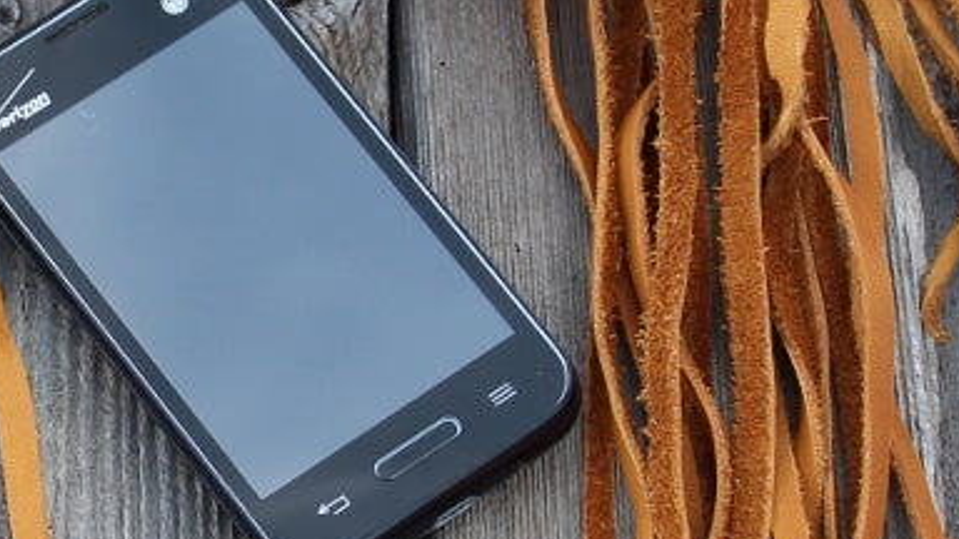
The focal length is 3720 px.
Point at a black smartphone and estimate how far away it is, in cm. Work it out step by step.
Position in the image: (260, 263)
Edge pixels: (51, 18), (465, 497)
Size in pixels = sqrt((465 - 51)^2 + (497 - 18)^2) = 633 px
Real size: about 11.5 cm
Depth = focal length * real size / size in pixels = 3720 * 11.5 / 633 = 67.6 cm
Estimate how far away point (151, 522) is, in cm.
67.2
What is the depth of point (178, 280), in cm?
67.0
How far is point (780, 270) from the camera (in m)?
0.674
